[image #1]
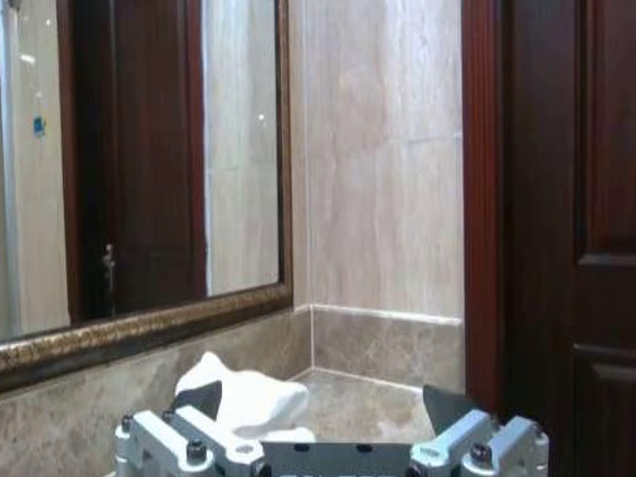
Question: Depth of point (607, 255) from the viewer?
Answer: 86.5 centimeters

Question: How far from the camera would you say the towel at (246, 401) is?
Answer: 64.4 centimeters

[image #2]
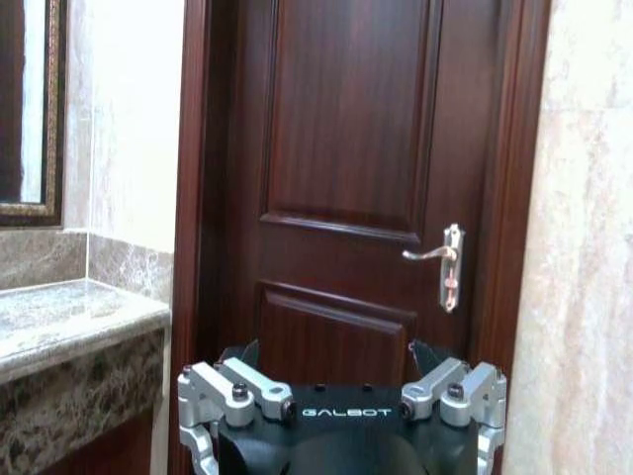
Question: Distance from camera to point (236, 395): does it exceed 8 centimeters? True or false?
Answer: True

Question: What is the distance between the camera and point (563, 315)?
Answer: 58.6 centimeters

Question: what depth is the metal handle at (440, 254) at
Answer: 71.7 centimeters

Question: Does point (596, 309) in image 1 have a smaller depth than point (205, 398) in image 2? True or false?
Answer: False

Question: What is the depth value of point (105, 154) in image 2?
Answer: 103.2 centimeters

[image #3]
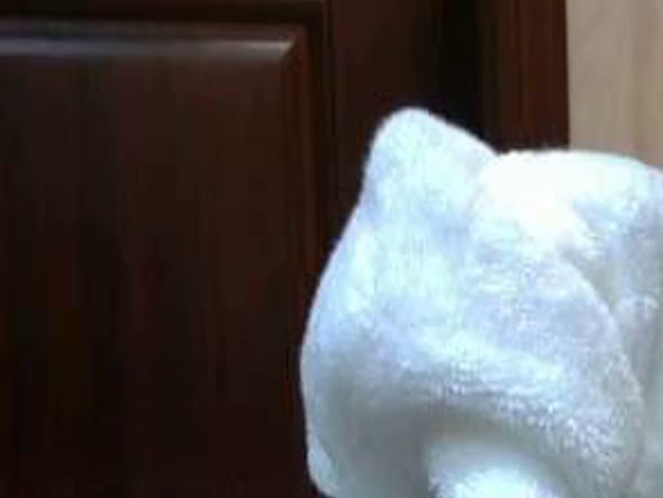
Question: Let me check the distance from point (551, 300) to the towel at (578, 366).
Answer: 1.5 centimeters

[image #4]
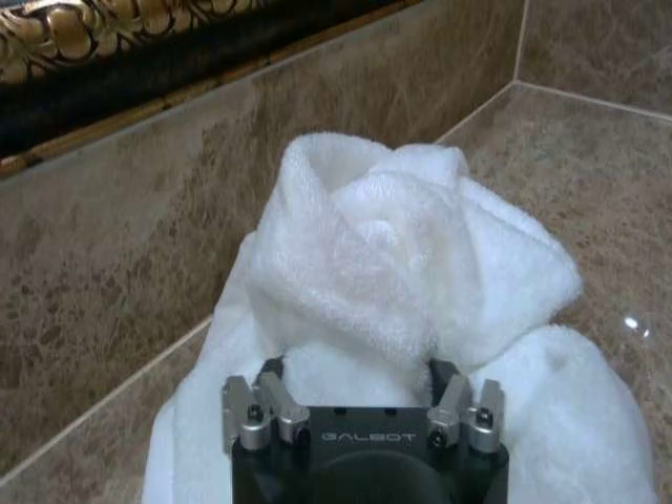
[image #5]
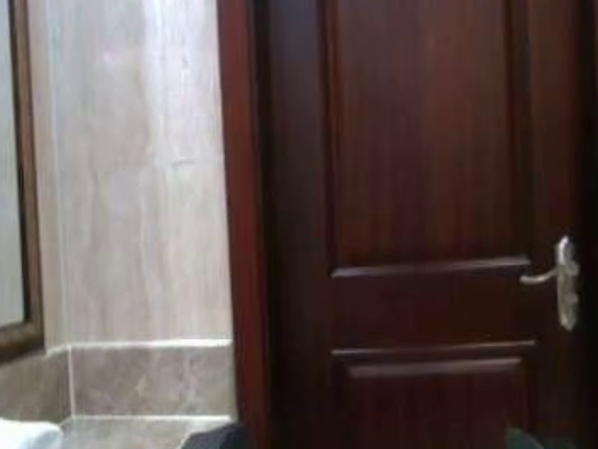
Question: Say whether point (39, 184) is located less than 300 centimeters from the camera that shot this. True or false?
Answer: True

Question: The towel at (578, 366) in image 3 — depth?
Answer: 18.3 centimeters

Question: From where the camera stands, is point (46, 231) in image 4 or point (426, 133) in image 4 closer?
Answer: Point (46, 231) in image 4

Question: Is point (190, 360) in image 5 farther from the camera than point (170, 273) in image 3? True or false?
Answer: True

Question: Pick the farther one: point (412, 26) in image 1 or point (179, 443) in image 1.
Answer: Point (412, 26) in image 1

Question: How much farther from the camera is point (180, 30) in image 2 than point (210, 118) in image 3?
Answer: 18.9 centimeters

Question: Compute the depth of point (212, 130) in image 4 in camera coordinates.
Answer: 23.9 centimeters

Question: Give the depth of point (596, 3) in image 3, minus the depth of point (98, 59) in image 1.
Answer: -94.7 centimeters

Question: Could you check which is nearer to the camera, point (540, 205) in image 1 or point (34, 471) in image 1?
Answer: Point (34, 471) in image 1

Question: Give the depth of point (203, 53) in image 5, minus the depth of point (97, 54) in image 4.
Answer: 104.5 centimeters

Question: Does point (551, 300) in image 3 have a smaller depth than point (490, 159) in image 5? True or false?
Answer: True

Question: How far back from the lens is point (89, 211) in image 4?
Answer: 20.4 centimeters

